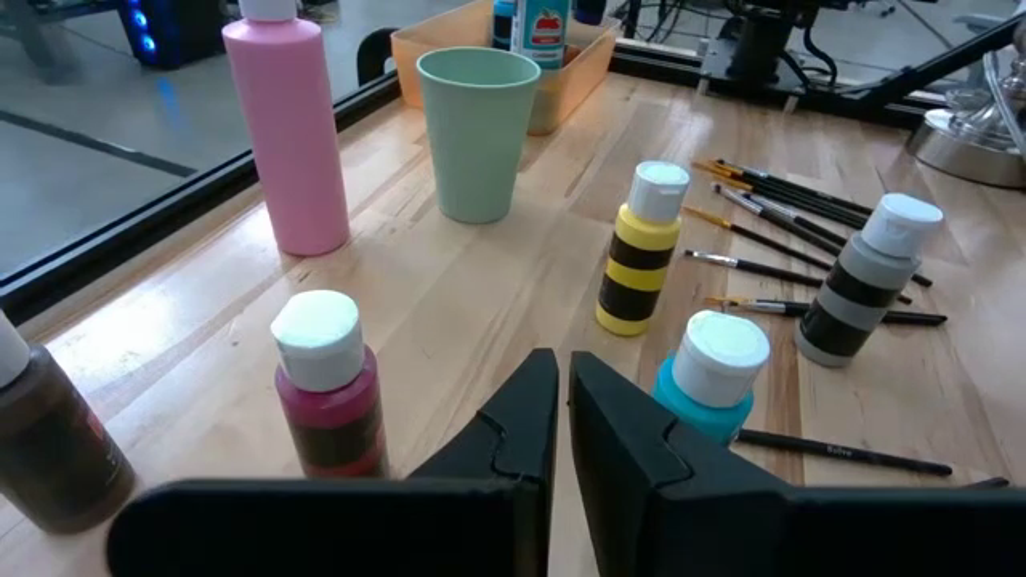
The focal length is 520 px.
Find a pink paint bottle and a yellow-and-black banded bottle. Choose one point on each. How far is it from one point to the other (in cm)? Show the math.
Pink paint bottle: at (273, 40), depth ≈ 26.4 cm
Yellow-and-black banded bottle: at (646, 233), depth ≈ 26.9 cm
Difference in the image plane ≈ 21.6 cm
Depth difference = 26.9 - 26.4 = 0.5 cm
Straight-line distance = sqrt(difference in the image plane^2 + depth difference^2) = sqrt(21.6^2 + 0.5^2) = 21.6 cm
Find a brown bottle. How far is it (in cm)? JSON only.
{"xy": [66, 470], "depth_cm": 18.9}
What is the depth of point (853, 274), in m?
0.27
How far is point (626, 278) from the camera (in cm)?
28.7
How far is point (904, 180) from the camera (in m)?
0.54
